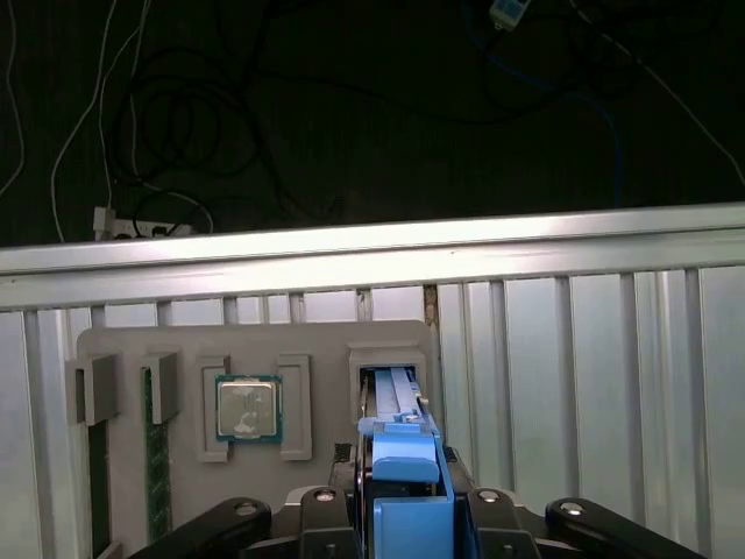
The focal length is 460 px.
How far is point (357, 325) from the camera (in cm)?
26.9
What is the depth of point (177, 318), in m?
0.27
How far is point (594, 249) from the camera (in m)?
0.28
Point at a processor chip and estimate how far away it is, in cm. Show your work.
Location: (249, 414)
Edge pixels: (248, 377), (248, 440)
Size in pixels = 440 - 377 = 63 px
Actual size ~ 3.5 cm
Distance from the camera = focal length * actual size / size in pixels = 460 * 3.5 / 63 = 25.6 cm
